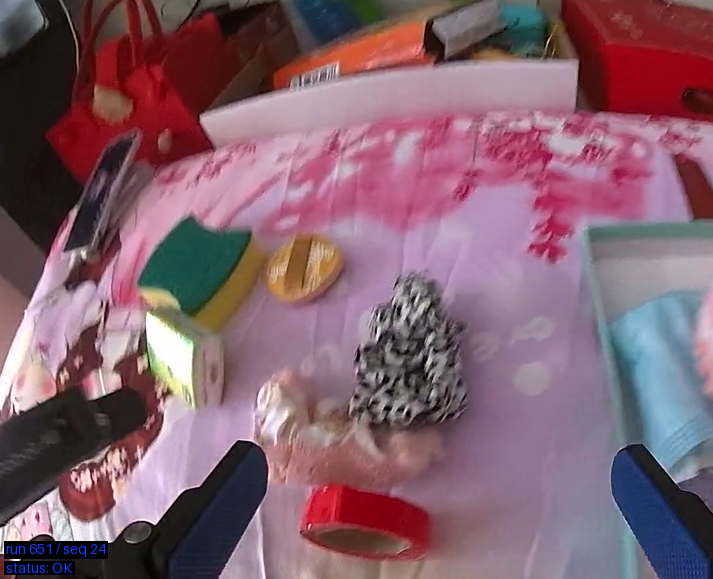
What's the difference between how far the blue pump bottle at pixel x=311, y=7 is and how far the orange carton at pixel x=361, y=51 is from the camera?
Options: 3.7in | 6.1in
6.1in
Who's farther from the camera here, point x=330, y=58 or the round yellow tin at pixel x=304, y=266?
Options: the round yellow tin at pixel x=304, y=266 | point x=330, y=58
point x=330, y=58
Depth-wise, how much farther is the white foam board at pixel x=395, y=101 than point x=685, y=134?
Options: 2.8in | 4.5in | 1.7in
4.5in
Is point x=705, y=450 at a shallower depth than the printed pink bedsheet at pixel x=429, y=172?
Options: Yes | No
Yes
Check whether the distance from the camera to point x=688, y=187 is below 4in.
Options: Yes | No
No
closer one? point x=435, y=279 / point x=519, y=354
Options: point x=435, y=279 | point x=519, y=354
point x=519, y=354
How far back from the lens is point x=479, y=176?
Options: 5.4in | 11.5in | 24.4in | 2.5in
11.5in
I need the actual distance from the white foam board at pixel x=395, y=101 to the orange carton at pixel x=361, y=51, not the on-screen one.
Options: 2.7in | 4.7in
2.7in
